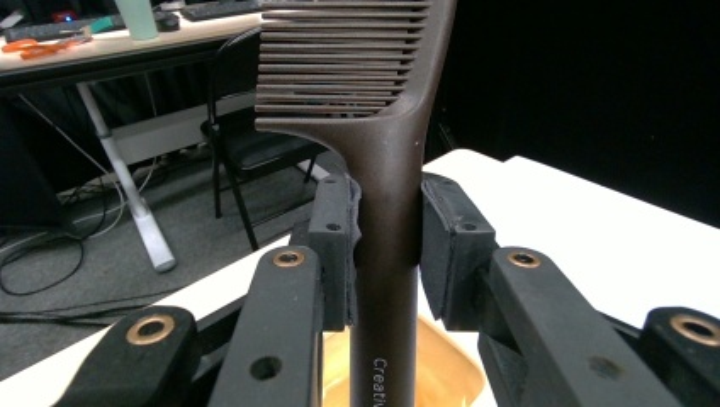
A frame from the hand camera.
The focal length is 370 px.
the depth at the spot at <471, 382>? (Unit: mm) 189
Tell me whether the spot at <70, 112> is closer to the camera than the spot at <369, 50>. True or false? False
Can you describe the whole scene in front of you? My gripper is holding a dark brown comb upright between its two black fingers, above a white surface with a yellow-orange container on it. Behind it, a black chair stands by a desk with orange-handled scissors on top. Cables run across the grey floor, and the background on the right is very dark.
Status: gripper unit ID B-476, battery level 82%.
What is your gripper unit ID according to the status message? The gripper unit ID is B-476.
How far does the dark brown comb at <365, 83> lie from the point of view of this shot? (Unit: mm) 99
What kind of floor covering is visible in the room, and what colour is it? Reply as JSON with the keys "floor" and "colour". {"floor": "carpet", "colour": "grey"}
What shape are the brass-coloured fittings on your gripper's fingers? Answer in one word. Round
Along the viewing direction, how far away is the spot at <396, 100>? (Unit: mm) 98
